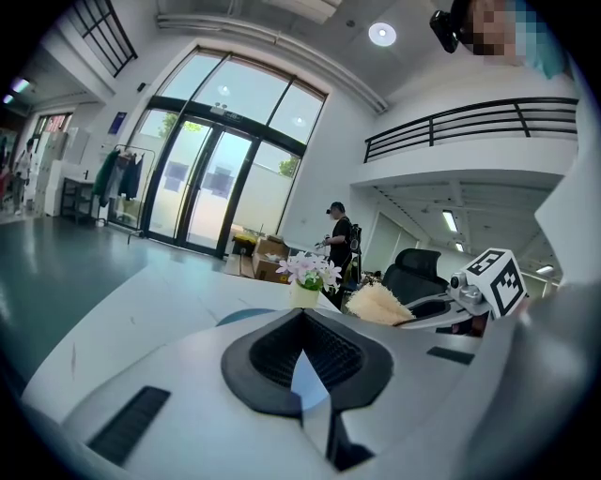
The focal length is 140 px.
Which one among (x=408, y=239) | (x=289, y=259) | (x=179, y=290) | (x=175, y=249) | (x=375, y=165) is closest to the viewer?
(x=179, y=290)

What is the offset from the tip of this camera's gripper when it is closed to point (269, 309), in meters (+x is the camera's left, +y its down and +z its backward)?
(0.092, 0.132, -0.235)

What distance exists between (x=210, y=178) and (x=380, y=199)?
12.823 feet

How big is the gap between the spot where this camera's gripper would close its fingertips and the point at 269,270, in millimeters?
1867

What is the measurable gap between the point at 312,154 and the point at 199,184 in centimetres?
218.0

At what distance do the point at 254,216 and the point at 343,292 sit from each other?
216.7 centimetres

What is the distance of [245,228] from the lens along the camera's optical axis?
2.58 m

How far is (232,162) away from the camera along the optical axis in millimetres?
2274

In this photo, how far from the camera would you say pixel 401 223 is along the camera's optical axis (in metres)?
3.92

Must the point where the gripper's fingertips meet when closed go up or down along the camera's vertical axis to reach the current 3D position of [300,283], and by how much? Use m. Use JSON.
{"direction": "down", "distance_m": 0.099}

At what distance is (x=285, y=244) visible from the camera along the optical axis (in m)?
2.30

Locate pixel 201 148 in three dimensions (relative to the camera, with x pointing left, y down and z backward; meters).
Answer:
(1.787, -1.635, -1.978)

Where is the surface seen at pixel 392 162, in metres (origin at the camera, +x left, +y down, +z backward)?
(-1.618, -1.355, -2.064)

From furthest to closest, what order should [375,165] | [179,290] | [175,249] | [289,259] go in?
[375,165] → [175,249] → [289,259] → [179,290]

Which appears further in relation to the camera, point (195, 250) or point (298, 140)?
point (298, 140)

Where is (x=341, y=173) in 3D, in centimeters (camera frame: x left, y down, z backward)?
(-86.2, -140.7, -282.2)

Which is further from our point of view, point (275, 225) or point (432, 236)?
point (432, 236)

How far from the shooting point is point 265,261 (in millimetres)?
1853

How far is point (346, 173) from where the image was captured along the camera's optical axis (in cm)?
287.3

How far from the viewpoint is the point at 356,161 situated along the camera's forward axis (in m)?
2.91

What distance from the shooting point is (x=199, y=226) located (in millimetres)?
2256

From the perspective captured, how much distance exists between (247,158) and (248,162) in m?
0.08

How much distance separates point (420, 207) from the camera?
3.04 m

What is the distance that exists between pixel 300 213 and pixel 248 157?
1468mm

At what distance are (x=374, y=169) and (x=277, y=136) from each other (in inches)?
79.39

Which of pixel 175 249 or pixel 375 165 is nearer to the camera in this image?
pixel 175 249

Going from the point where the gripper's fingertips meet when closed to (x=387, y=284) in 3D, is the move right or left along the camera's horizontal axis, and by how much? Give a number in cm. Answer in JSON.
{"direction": "right", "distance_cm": 62.0}
